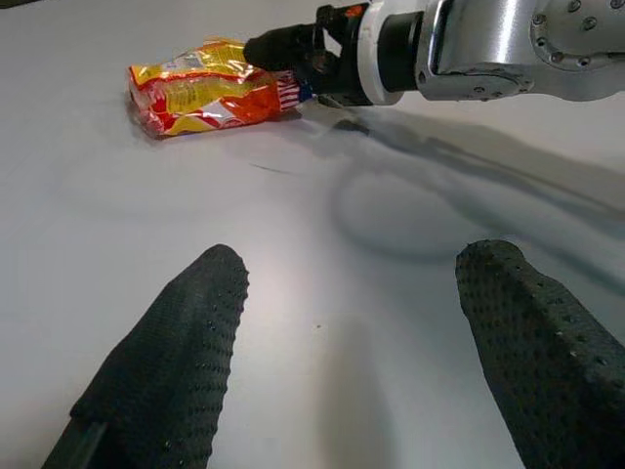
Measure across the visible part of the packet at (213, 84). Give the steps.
True size ≈ 10.2 cm
Endpoints: (131, 98), (282, 73)
Size in pixels = √((282 - 131)² + (98 - 73)²) = 153 px
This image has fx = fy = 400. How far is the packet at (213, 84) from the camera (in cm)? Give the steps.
Distance = focal length × true size / size in pixels = 400 × 10.2 / 153 = 26.7 cm
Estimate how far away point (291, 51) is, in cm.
25.7
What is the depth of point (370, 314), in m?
0.157
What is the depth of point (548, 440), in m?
0.065
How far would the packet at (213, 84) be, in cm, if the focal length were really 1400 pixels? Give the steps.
Distance = focal length × true size / size in pixels = 1400 × 10.2 / 153 = 93.3 cm
